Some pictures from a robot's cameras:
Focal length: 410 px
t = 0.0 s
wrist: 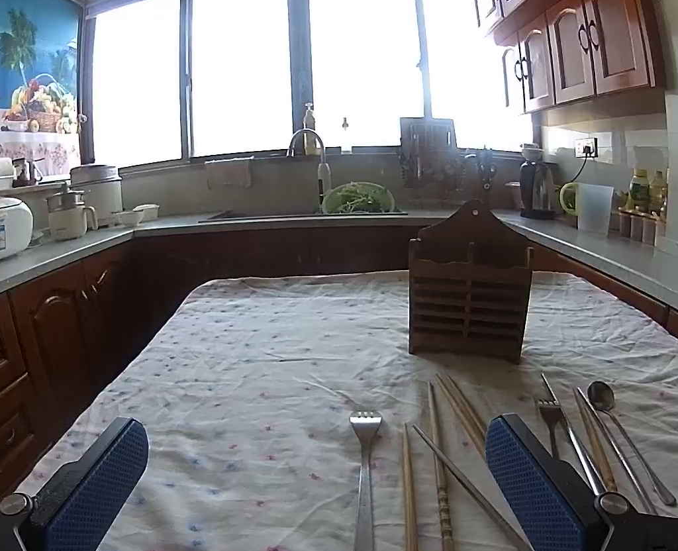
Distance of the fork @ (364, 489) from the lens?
10.6 inches.
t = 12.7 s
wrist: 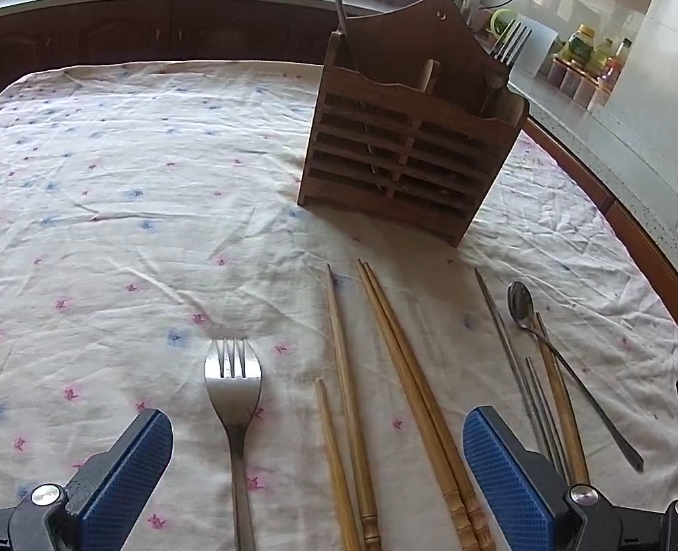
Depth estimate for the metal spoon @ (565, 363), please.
10.9 inches.
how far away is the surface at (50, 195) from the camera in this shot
10.4 inches.
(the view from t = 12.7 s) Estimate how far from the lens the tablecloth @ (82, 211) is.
10.2 inches.
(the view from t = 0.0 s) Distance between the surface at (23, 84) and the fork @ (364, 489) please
89.8 inches.
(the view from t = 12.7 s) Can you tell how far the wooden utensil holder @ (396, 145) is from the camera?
11.3 inches.
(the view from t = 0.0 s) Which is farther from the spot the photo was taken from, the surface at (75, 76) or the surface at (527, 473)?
The surface at (75, 76).
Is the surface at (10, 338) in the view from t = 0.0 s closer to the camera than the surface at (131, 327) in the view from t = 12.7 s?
No.
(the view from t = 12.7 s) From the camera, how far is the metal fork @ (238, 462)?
6.8 inches.
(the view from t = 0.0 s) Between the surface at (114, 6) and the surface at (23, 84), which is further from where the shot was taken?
The surface at (114, 6).
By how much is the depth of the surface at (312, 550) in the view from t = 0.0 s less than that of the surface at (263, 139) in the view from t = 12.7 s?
6.9 inches.
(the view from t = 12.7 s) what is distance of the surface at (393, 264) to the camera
11.9 inches.
